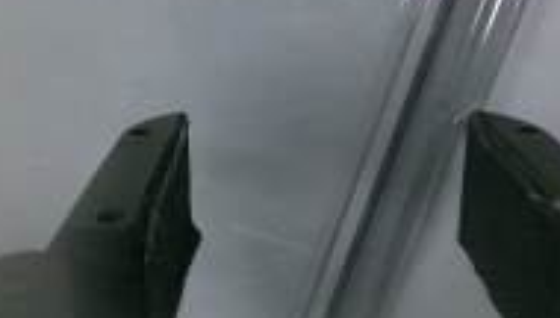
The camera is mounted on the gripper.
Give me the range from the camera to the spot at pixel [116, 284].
6.9cm
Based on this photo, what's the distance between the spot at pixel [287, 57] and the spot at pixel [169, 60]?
2.4cm
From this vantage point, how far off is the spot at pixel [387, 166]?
11.6cm
